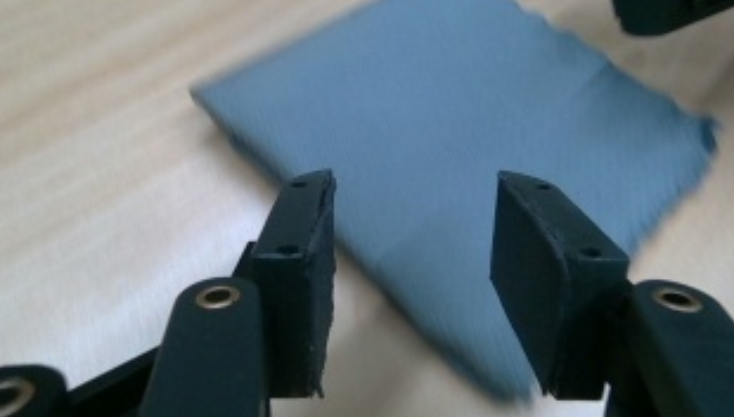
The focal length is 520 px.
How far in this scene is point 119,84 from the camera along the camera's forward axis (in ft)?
0.529

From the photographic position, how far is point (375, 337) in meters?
0.129

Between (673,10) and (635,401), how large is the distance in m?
0.134

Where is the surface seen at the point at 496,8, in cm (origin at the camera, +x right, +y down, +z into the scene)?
(5.0, -7.7, 19.5)

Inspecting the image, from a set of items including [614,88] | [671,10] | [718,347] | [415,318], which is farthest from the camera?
[614,88]

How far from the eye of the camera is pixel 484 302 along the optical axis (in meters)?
0.134

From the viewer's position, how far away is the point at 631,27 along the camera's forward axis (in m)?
0.161

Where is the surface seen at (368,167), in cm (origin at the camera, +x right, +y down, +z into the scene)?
(0.0, -1.2, 15.2)

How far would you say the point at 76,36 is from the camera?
0.170 meters

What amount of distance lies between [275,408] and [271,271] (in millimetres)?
60

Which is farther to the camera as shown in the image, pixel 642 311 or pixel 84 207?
pixel 84 207

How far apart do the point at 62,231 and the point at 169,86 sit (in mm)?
56

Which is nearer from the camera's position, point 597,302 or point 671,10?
point 597,302

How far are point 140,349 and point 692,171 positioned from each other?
0.561 ft

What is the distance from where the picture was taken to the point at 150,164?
5.80 inches

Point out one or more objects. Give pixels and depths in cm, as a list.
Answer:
- cloth [455, 114]: 16.7 cm

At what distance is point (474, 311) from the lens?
13.3cm

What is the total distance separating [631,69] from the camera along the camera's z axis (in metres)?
0.189
